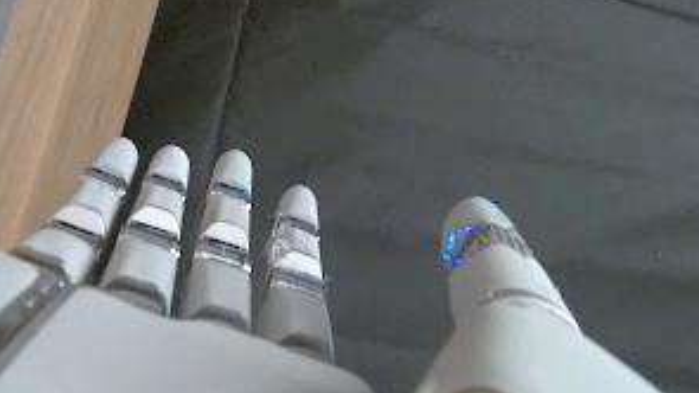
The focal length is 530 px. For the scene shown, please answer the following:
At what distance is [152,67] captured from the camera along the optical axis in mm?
485

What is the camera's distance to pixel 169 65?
0.49 meters

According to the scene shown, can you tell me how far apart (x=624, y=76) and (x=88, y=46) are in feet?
1.74

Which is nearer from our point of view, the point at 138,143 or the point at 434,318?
the point at 138,143

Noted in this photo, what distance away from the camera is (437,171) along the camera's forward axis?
54.1cm

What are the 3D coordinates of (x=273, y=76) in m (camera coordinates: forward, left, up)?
(0.508, 0.077, 0.108)

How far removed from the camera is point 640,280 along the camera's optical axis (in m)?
0.59

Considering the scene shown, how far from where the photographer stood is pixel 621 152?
1.949 feet

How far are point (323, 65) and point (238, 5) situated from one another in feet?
0.33

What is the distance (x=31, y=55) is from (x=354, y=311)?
356 millimetres

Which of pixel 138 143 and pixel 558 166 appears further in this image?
pixel 558 166

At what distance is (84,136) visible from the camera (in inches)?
13.76

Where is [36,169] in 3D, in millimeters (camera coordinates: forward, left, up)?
(279, 180, 14)

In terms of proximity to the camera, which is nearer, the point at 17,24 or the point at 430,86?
the point at 17,24

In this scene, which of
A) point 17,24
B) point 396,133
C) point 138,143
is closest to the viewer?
point 17,24

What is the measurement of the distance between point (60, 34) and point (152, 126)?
0.21m

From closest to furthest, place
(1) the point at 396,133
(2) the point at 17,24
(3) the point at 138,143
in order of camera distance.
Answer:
(2) the point at 17,24, (3) the point at 138,143, (1) the point at 396,133

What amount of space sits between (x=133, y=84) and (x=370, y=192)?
24.2cm

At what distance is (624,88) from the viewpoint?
598mm

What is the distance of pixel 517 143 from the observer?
1.853ft

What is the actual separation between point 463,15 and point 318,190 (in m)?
0.22

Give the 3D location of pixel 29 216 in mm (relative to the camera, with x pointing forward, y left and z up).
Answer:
(286, 189, -11)

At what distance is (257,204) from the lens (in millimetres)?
493
